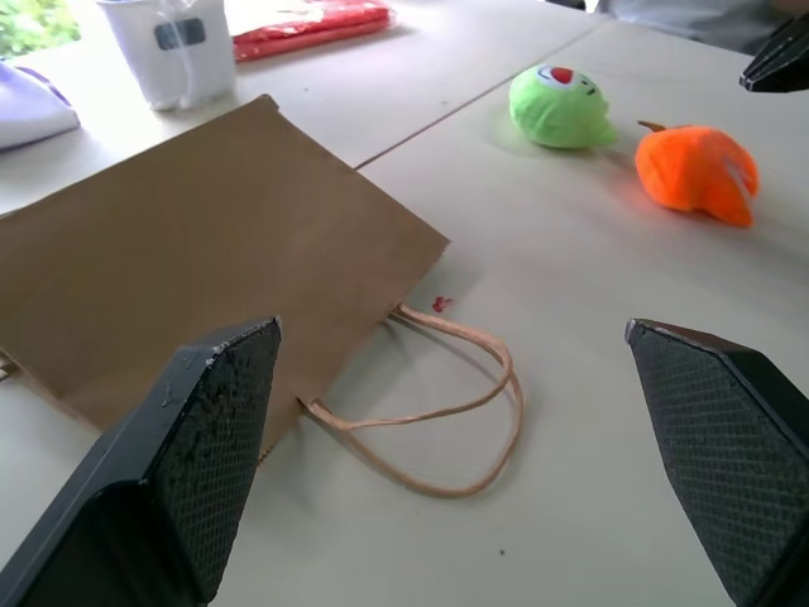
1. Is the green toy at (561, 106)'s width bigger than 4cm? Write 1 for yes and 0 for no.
1
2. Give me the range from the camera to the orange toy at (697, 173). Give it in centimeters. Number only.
34
